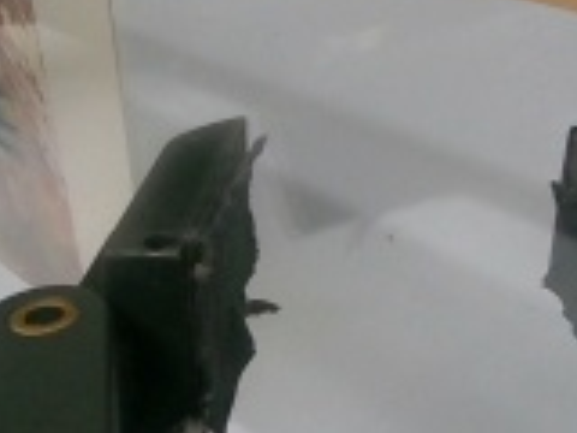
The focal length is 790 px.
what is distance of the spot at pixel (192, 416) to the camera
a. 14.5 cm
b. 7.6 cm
b
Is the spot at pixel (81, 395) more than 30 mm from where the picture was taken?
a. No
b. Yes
b
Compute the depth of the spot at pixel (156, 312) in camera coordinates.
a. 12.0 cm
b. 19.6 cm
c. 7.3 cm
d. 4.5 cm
c
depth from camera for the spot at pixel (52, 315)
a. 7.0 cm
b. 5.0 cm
a
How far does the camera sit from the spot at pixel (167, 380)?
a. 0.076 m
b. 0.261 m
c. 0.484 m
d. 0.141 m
a
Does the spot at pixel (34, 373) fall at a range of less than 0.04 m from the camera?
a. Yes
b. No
b
